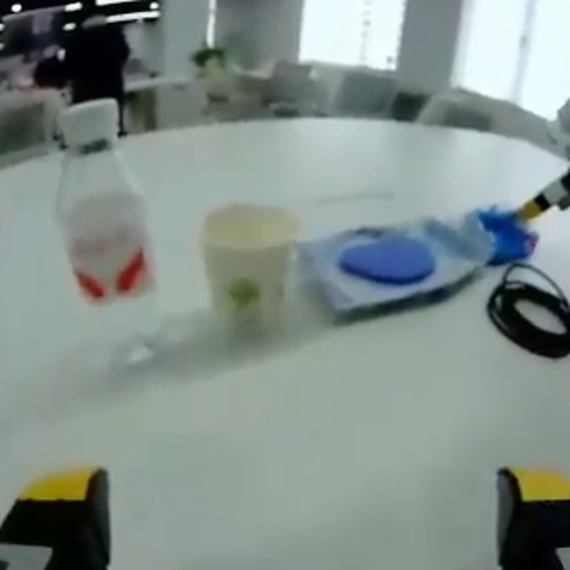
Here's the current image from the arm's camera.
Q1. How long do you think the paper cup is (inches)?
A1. 3.4 inches or so.

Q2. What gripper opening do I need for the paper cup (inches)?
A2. 2.2 inches or so.

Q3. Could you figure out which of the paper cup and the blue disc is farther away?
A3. My answer is the blue disc.

